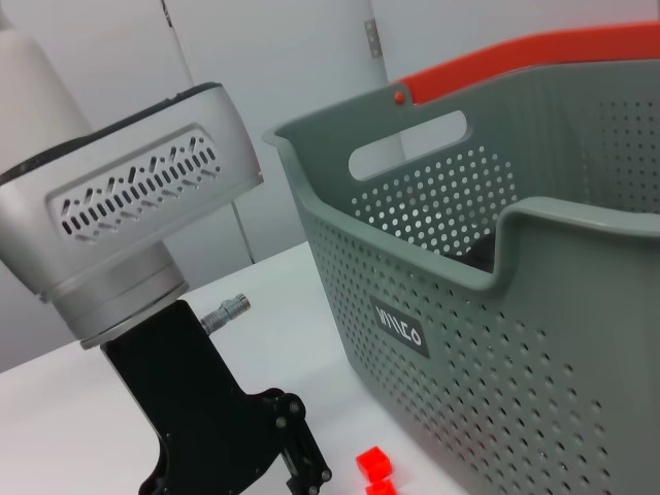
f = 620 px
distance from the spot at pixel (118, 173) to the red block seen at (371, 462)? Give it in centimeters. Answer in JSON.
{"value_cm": 23.1}
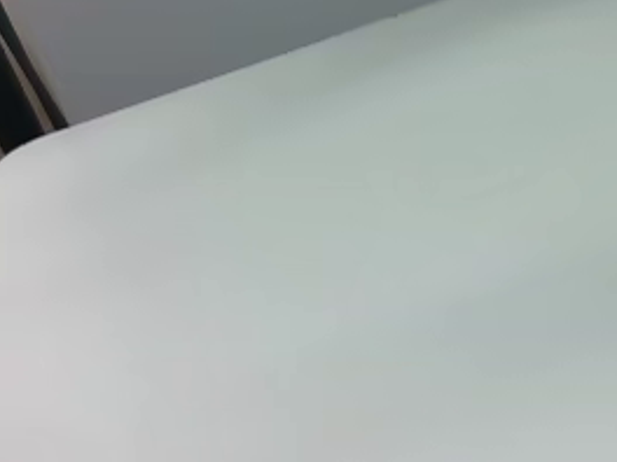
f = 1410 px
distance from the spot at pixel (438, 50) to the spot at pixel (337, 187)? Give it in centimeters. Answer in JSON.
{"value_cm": 11.3}
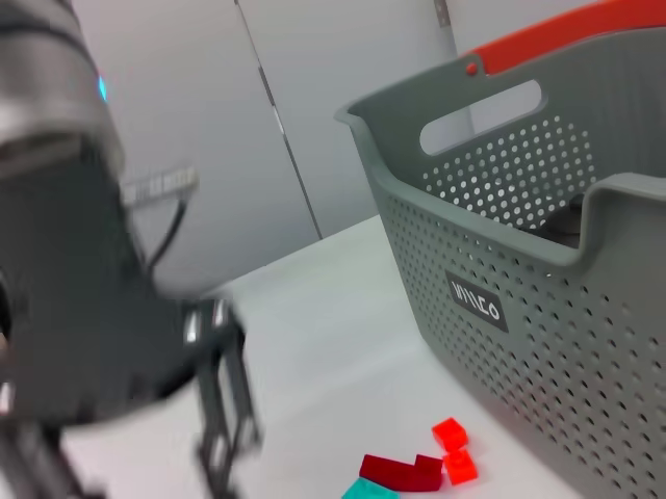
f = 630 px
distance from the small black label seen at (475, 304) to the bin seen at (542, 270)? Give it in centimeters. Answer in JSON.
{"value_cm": 8.2}
